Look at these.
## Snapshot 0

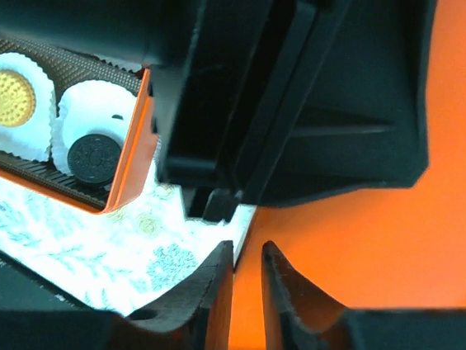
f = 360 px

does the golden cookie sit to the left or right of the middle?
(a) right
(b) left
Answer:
b
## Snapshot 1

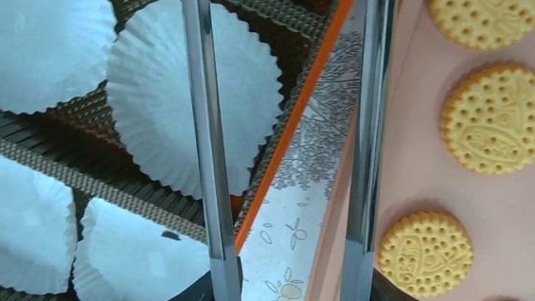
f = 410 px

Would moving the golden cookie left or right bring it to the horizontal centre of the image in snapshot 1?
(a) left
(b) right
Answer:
a
